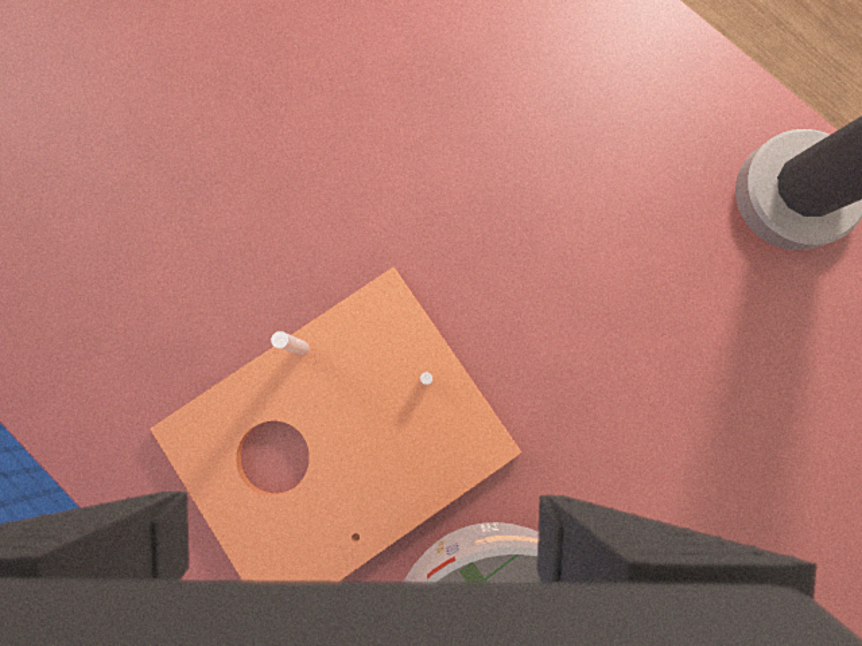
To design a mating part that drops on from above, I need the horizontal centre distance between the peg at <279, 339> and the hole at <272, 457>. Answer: 8.1 cm.
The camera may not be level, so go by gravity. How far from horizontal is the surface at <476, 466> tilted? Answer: 0 deg.
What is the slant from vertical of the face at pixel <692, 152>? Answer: 90 deg.
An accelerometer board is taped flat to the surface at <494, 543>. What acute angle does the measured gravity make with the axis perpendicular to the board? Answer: 89 deg.
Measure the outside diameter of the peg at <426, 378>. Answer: 0.8 cm.
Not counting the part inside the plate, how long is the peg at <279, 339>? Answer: 6.6 cm.
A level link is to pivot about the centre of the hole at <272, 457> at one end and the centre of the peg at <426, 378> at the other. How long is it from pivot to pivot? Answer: 12.4 cm.
